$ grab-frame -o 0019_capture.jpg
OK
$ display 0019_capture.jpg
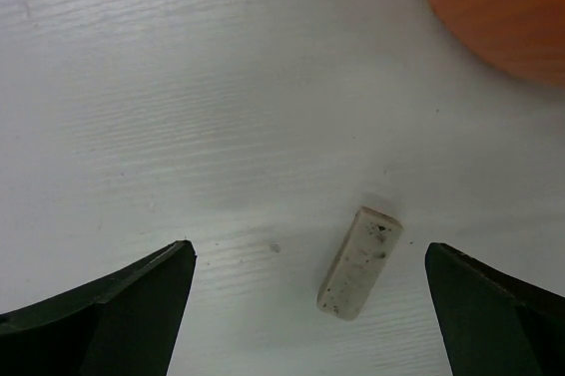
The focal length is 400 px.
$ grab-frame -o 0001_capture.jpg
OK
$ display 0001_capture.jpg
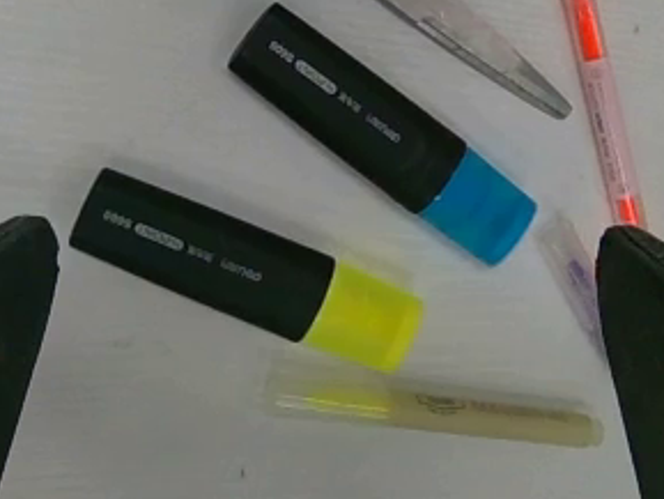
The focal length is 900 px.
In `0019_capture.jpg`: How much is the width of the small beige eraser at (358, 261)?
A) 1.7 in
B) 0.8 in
B
